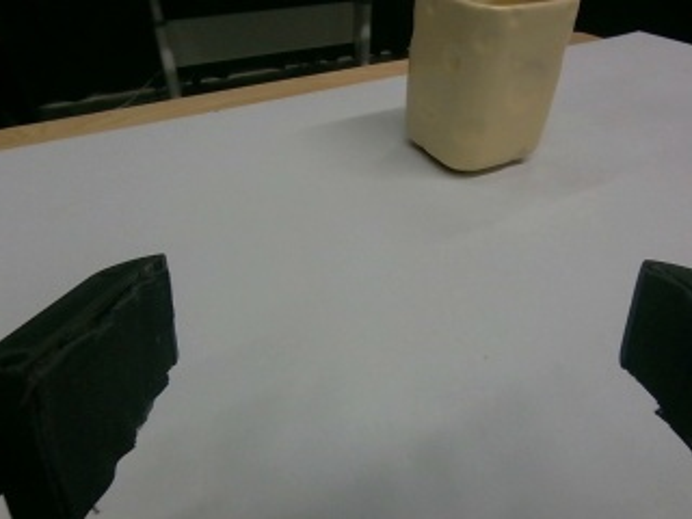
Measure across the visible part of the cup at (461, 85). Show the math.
Physical size ≈ 9.7 cm
Edge pixels: (409, 85), (554, 85)
Size in the image = 554 - 409 = 145 px
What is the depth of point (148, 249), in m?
0.27
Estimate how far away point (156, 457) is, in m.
0.17
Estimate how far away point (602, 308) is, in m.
0.24
